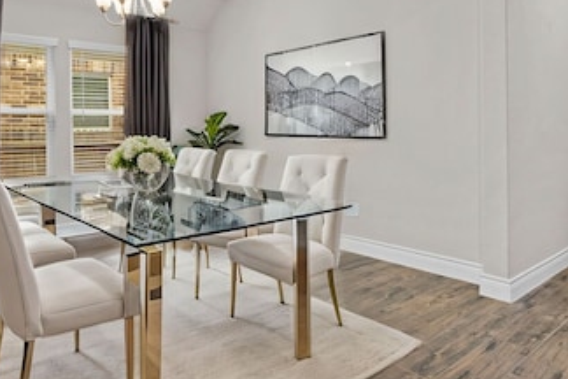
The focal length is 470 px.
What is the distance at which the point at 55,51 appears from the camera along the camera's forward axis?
4.73 meters

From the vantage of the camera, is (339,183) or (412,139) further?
(412,139)

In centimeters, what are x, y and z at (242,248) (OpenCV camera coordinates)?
(-23, 30, 267)

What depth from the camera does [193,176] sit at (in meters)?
3.81

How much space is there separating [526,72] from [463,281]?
1508mm

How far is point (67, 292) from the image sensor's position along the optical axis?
6.27ft

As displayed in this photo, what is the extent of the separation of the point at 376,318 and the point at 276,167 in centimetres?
249

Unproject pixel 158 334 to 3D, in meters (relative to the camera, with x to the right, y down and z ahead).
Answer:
(-0.48, 0.53, 1.89)

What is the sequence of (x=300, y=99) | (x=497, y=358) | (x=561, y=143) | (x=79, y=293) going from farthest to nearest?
(x=300, y=99)
(x=561, y=143)
(x=497, y=358)
(x=79, y=293)

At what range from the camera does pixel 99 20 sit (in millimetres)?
4906

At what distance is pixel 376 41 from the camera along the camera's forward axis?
3.85m

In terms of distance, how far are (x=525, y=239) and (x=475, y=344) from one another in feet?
3.27

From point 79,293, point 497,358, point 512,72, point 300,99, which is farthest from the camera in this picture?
point 300,99

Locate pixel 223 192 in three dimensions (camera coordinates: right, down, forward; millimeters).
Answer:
(-371, -3, 2934)

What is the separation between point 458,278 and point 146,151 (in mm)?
2354

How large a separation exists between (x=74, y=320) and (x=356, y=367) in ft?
4.04

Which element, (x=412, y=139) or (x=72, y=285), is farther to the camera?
(x=412, y=139)

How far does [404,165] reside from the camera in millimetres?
3839

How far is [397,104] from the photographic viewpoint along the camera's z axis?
3802mm

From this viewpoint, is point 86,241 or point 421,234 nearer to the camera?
point 421,234

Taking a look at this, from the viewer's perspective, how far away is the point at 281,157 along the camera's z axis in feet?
16.2

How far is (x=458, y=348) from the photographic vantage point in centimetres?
244

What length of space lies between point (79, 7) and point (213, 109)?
1.88 m
